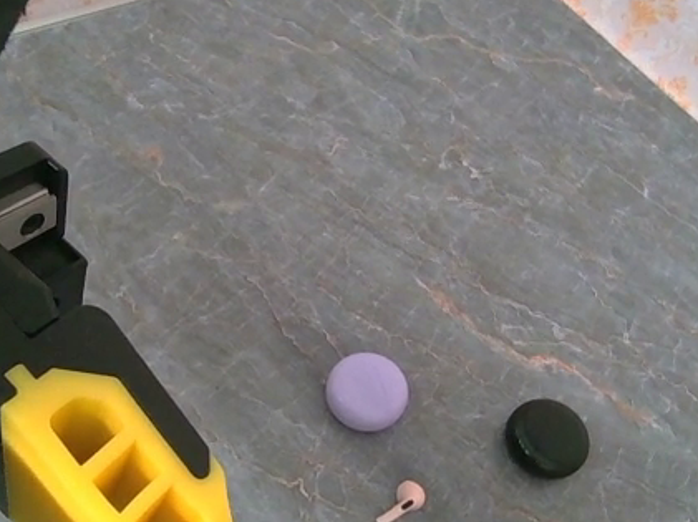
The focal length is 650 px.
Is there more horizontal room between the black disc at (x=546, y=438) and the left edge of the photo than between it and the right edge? yes
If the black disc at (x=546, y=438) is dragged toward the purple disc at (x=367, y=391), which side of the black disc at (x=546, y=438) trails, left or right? right
